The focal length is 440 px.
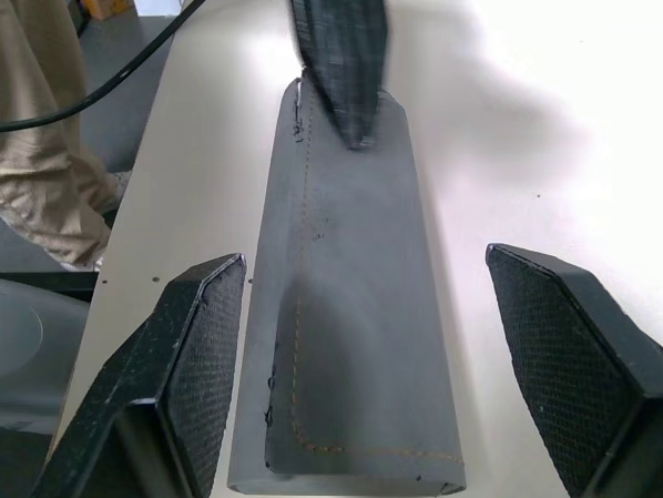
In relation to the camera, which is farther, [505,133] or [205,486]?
[505,133]

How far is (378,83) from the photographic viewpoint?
6.07 inches

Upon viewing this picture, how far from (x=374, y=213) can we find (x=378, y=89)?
46 millimetres

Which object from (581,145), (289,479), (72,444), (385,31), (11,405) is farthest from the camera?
(11,405)

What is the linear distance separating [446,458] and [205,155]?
0.162m

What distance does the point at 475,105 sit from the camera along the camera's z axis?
0.770ft

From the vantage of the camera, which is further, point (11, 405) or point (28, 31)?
point (28, 31)

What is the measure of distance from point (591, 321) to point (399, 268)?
0.070 metres

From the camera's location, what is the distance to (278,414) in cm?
10.0

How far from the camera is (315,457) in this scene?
0.095 metres

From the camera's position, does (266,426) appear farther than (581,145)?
No

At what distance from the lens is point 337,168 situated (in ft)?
0.491

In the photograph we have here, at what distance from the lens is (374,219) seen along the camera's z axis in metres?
0.142

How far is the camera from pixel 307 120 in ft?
0.518

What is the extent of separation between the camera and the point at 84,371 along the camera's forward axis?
142mm

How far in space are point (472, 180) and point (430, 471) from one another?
0.135 meters

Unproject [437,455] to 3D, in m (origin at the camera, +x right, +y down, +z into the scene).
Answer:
(0.025, 0.049, 0.104)

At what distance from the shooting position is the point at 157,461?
0.061m

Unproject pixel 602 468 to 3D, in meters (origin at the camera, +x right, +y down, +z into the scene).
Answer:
(0.039, 0.032, 0.064)

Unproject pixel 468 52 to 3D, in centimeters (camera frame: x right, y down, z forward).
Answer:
(8.4, -11.9, 26.7)

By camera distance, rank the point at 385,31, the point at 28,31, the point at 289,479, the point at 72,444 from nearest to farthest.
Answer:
1. the point at 72,444
2. the point at 289,479
3. the point at 385,31
4. the point at 28,31

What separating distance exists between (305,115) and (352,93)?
0.74 inches
